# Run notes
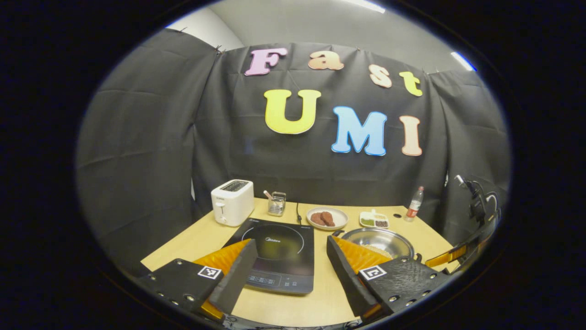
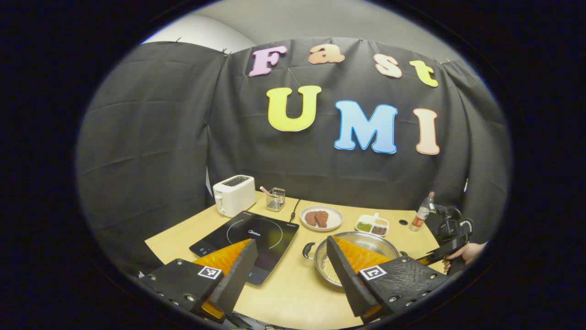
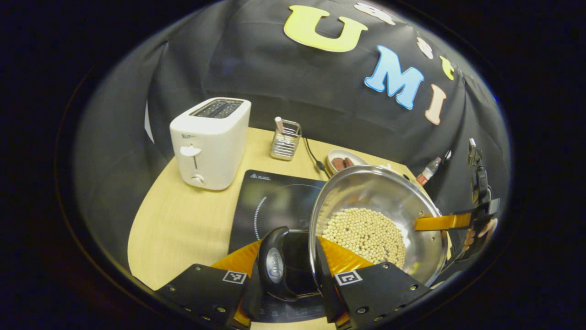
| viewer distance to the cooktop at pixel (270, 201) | 27 centimeters |
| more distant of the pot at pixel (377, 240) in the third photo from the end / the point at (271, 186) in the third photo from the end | the point at (271, 186) in the third photo from the end |
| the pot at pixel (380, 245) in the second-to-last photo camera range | 41 centimeters |
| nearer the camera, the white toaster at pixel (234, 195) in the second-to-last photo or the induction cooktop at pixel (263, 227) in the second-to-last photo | the induction cooktop |
